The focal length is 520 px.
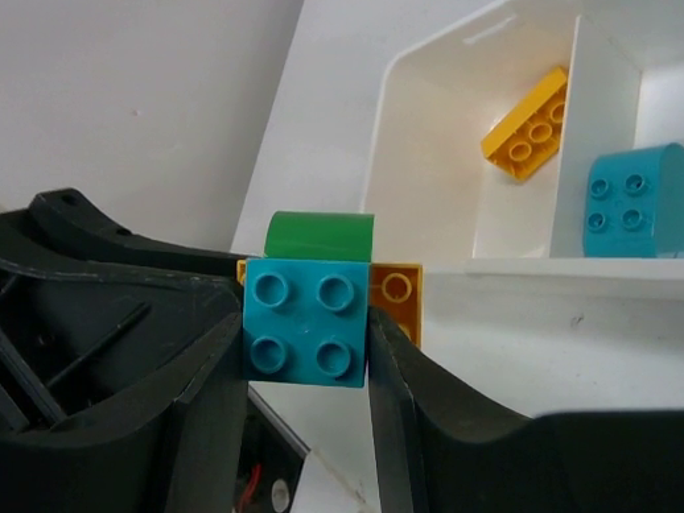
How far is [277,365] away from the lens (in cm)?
12.6

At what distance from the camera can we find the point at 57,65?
0.655 meters

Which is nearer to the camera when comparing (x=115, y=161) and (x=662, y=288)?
(x=662, y=288)

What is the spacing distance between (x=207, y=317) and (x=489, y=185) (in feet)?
0.821

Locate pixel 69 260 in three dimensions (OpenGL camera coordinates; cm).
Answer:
(-9.5, -0.1, -17.8)

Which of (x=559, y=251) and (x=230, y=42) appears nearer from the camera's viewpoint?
(x=559, y=251)

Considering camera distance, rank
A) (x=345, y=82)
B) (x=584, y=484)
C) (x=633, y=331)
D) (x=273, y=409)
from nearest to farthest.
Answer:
(x=584, y=484) → (x=633, y=331) → (x=273, y=409) → (x=345, y=82)

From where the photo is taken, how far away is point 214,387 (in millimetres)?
97

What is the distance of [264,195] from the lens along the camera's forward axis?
68.6cm

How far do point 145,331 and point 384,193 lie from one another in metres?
0.195

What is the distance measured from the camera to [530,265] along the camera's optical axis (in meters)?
0.205

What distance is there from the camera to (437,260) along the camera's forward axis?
348 mm

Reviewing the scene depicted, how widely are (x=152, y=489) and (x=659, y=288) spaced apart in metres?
0.263

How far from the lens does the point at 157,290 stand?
0.169m

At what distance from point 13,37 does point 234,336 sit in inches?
27.46

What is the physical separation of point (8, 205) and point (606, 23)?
2.258 ft

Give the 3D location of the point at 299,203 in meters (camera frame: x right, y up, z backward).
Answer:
(-0.050, 0.061, -0.599)

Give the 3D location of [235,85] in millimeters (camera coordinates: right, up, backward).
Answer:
(-160, 258, -777)

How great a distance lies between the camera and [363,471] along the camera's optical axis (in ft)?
1.321

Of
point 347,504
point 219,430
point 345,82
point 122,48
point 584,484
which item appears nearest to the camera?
point 584,484

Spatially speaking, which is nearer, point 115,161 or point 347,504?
point 347,504

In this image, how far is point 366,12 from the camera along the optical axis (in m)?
0.572

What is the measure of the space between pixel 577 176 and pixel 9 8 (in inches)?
27.21
